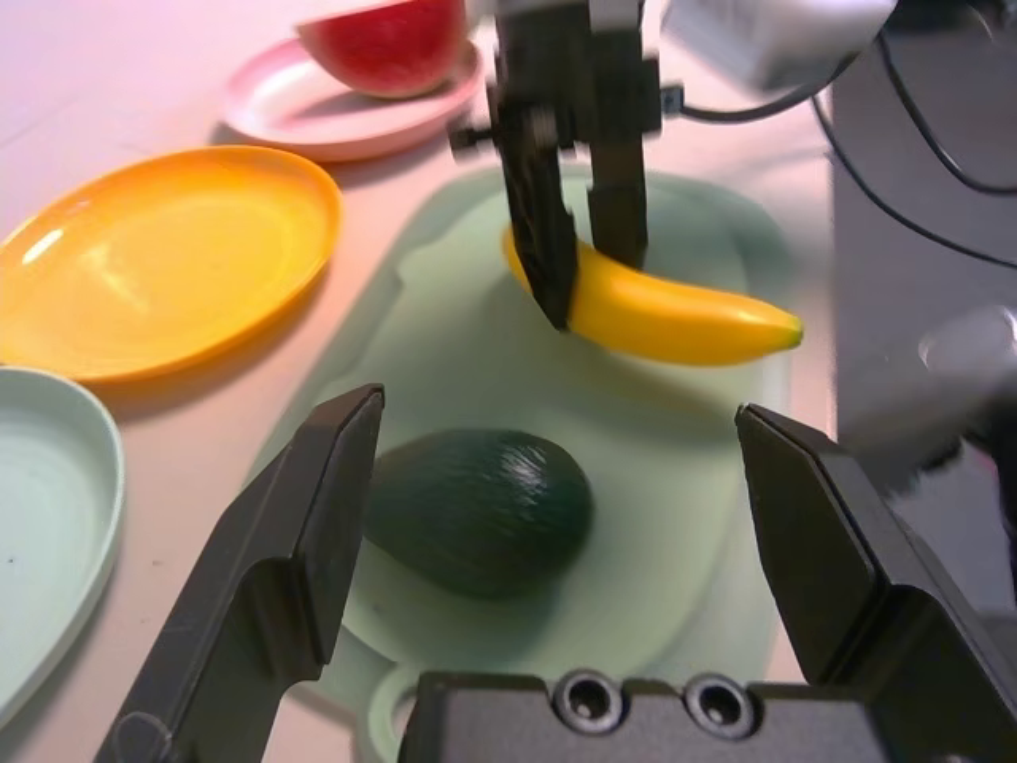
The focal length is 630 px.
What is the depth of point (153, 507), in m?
0.27
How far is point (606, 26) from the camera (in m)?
0.22
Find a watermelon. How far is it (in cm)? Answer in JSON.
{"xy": [398, 48], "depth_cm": 42.1}
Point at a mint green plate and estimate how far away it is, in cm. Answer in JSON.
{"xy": [665, 600], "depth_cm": 22.2}
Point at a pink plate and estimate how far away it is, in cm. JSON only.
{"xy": [283, 104], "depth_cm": 47.3}
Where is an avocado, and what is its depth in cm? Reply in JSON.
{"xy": [482, 509], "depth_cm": 18.5}
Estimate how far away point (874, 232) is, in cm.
137.8
